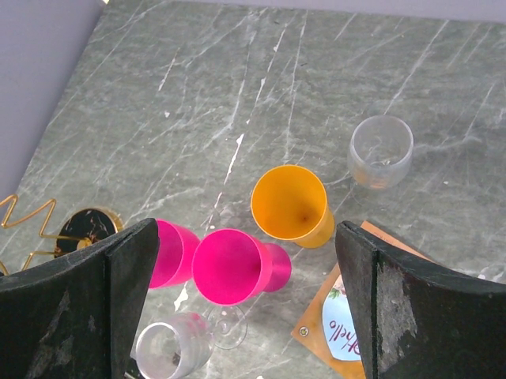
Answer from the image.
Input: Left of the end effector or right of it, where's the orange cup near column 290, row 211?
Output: right
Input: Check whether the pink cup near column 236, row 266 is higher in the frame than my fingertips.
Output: no
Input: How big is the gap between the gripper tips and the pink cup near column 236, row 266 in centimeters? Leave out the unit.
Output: 28.4
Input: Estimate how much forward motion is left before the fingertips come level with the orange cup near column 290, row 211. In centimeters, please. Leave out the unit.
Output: 16.2
